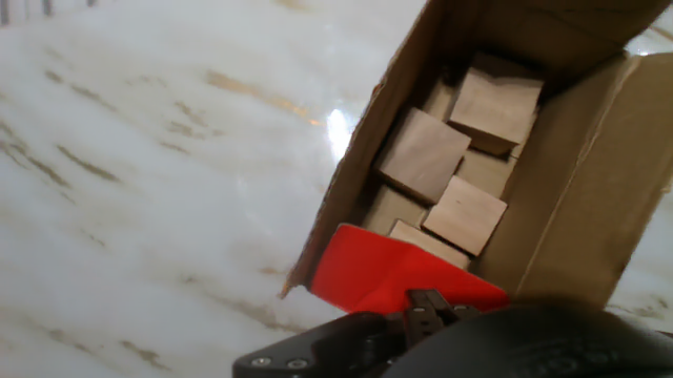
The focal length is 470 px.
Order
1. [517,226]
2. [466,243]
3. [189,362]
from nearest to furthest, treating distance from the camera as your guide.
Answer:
[517,226], [466,243], [189,362]

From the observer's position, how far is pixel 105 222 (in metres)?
0.453

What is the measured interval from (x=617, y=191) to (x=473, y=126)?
0.134 m

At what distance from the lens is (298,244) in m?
0.443

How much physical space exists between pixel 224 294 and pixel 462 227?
0.226m

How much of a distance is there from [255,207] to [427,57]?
205 mm

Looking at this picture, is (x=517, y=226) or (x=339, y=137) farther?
(x=339, y=137)

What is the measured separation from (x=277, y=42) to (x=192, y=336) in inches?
11.31

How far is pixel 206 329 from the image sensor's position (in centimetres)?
44.4

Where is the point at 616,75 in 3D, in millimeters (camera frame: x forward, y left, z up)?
(296, -169, 72)

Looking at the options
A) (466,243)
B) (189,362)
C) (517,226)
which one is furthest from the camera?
(189,362)

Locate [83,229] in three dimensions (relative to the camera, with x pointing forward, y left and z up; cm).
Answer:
(45.4, 24.7, -3.6)

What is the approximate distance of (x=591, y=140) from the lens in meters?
0.291

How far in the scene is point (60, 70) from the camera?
461 millimetres

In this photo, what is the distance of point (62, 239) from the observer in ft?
1.492

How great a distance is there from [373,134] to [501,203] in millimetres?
141

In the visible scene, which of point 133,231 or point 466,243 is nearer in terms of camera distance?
point 466,243

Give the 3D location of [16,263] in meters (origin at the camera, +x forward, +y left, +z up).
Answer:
(0.456, 0.313, -0.069)

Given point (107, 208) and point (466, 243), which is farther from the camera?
point (107, 208)

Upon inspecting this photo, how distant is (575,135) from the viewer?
0.314 m

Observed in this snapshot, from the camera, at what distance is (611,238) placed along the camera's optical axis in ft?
0.807

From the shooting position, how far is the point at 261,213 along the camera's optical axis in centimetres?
44.6

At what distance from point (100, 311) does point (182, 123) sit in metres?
0.193
